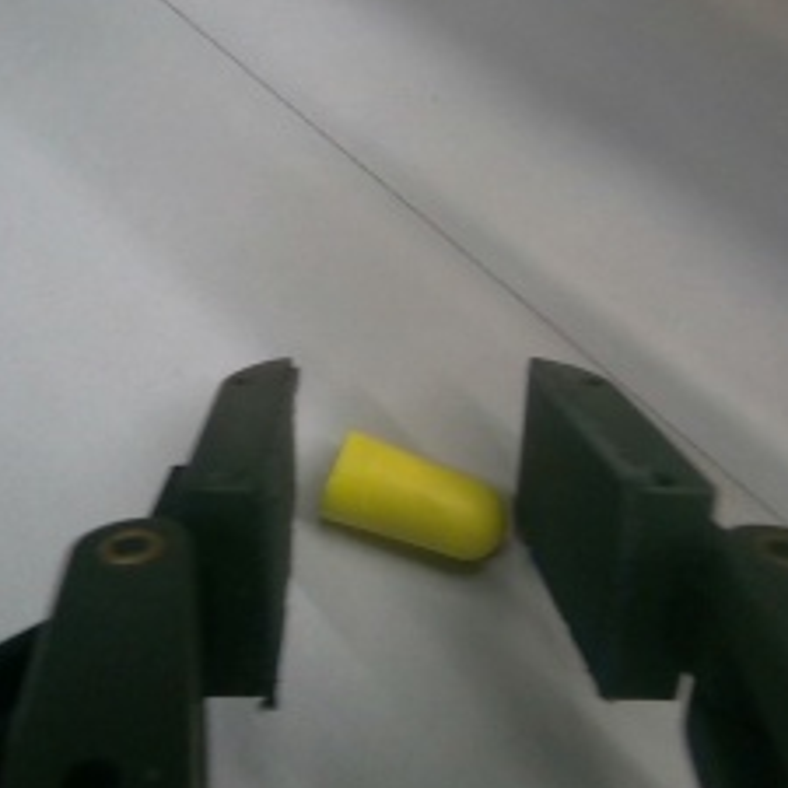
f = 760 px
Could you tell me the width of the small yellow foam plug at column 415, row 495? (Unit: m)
0.011 m
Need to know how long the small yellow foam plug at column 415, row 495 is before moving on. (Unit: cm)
2.5 cm
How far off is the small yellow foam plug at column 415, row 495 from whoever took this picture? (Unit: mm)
100 mm
